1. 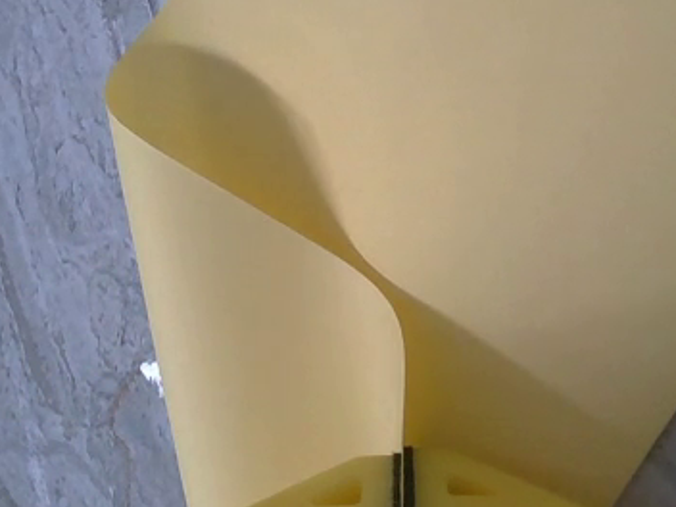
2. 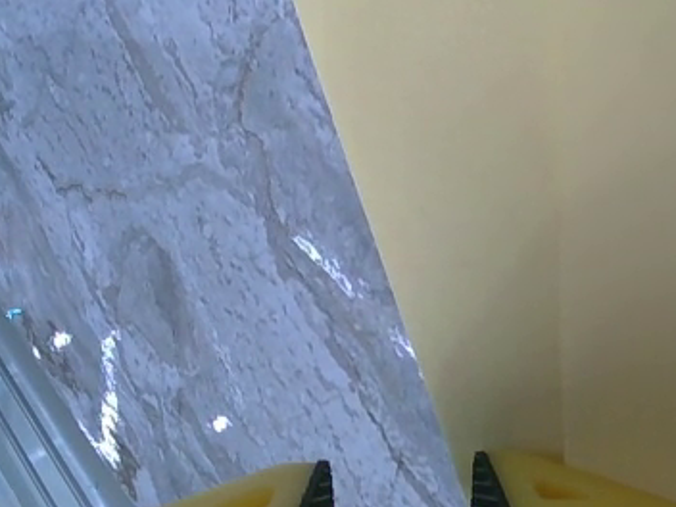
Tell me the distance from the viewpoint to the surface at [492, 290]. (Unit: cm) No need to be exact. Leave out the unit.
9
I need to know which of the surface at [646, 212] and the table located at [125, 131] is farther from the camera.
table located at [125, 131]
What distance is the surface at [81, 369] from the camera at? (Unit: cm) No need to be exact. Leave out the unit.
21
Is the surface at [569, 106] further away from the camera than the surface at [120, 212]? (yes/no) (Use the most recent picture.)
No.
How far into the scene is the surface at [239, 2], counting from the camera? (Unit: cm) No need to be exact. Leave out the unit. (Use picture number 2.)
11
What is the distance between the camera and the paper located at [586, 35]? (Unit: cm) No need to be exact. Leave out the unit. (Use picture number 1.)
8
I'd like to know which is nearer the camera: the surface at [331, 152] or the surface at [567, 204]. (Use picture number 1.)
surface at [567, 204]
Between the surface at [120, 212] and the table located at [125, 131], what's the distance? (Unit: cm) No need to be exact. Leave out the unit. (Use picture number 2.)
2
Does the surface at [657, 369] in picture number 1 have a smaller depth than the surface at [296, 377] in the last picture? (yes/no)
Yes.
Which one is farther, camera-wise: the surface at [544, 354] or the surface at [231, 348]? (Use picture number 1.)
surface at [231, 348]
